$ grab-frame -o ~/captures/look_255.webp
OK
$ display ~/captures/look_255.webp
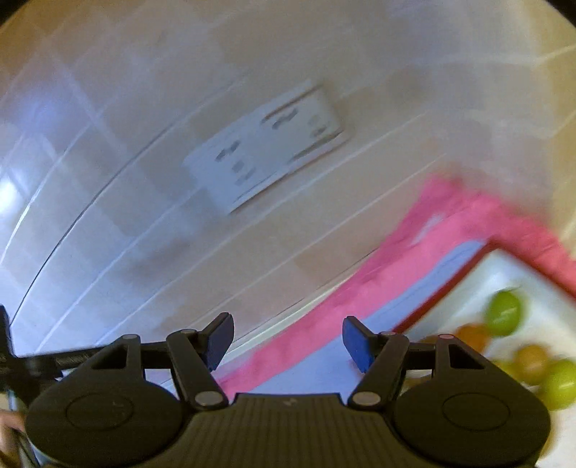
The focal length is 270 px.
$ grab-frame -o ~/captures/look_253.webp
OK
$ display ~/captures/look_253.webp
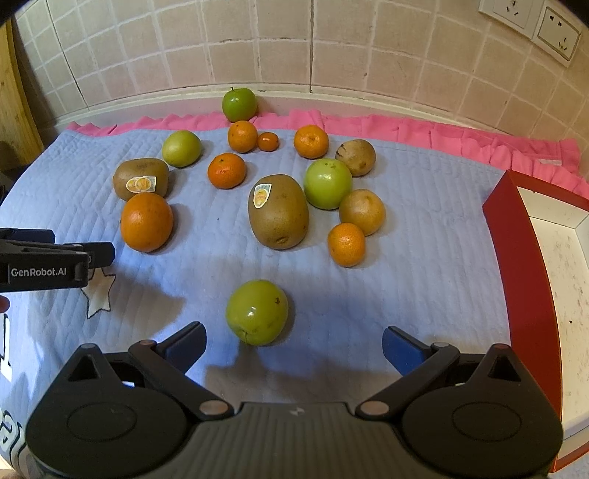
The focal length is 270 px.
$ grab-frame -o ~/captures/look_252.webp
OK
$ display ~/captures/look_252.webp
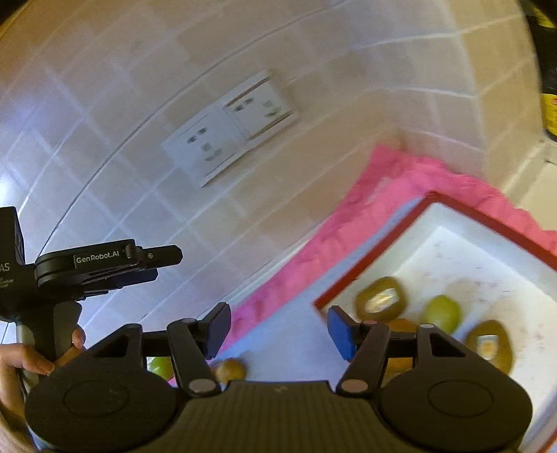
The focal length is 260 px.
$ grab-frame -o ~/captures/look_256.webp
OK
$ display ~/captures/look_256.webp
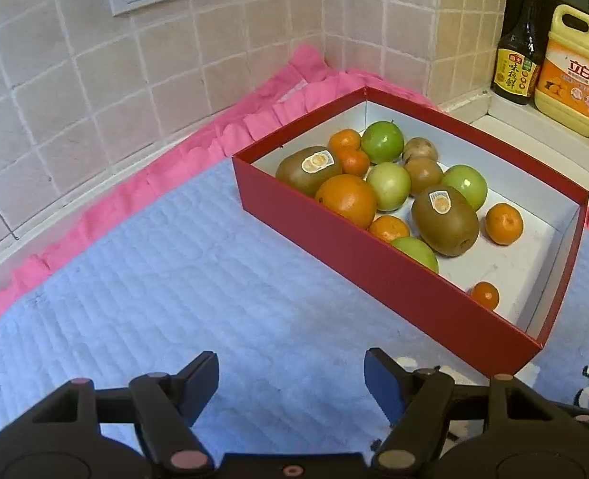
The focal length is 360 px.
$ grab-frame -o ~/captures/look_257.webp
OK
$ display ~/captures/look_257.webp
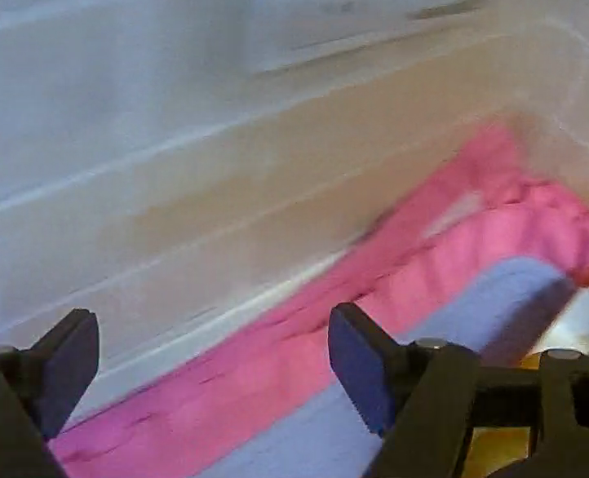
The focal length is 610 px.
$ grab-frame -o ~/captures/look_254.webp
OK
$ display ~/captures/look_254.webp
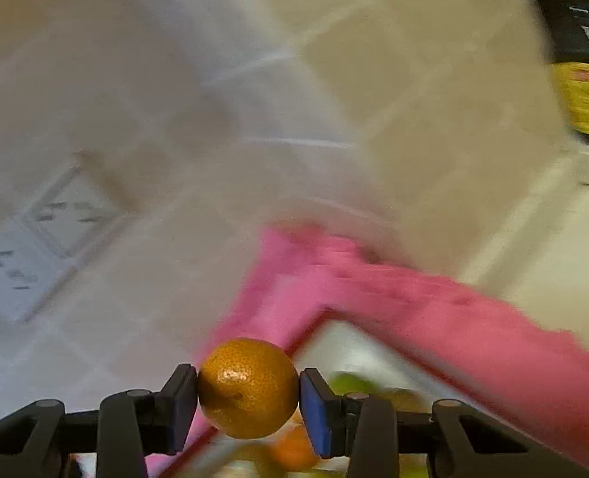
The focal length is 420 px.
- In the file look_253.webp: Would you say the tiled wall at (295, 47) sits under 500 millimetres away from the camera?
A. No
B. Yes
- B.
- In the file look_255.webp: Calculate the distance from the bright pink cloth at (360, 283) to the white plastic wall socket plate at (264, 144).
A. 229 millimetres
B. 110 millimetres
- A.
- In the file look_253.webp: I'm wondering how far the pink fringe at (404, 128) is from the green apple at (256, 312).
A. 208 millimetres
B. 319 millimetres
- B.
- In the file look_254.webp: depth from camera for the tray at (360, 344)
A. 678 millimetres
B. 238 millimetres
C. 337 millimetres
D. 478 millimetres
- C.
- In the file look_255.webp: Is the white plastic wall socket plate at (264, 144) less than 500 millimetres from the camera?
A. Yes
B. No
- A.
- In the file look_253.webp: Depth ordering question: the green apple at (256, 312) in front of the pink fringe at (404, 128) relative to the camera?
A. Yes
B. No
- A.
